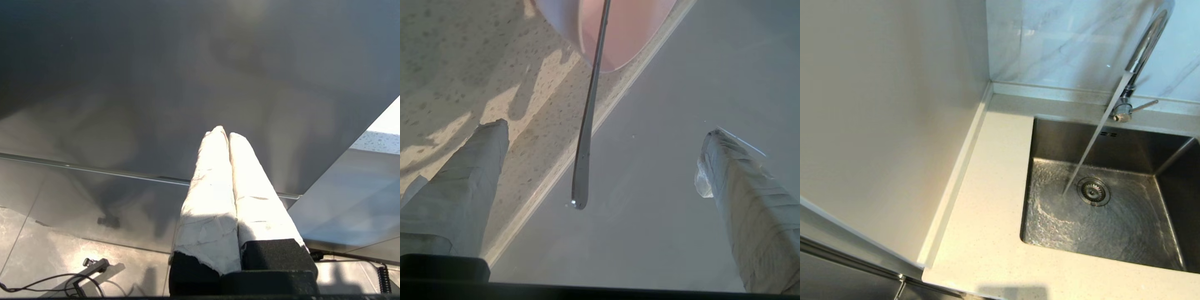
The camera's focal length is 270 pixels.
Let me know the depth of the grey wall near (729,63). 23.2 centimetres
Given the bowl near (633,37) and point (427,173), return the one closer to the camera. point (427,173)
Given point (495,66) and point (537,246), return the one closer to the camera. point (495,66)
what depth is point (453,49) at 12.6 centimetres
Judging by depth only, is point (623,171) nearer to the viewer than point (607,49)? no
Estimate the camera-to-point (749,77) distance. 22.7 centimetres
